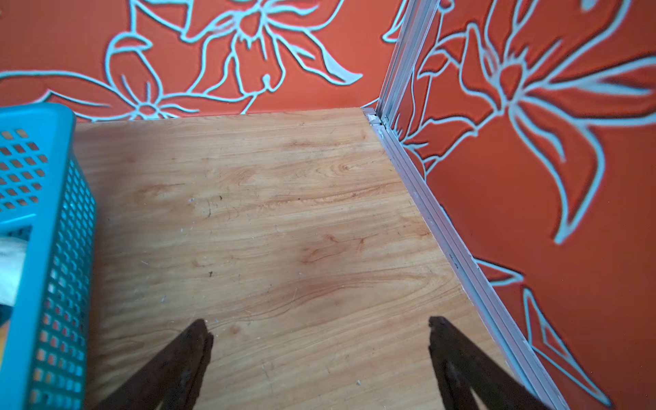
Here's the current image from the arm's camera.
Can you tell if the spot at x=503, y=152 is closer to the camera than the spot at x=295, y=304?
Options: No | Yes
No

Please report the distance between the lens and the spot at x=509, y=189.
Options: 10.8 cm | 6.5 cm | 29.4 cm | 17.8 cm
29.4 cm

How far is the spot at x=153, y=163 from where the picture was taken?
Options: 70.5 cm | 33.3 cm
33.3 cm

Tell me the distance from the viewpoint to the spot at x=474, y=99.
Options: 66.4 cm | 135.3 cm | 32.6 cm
32.6 cm

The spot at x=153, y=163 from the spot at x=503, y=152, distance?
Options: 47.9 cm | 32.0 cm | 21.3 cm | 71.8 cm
47.9 cm

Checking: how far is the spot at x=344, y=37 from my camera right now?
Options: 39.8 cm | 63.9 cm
39.8 cm

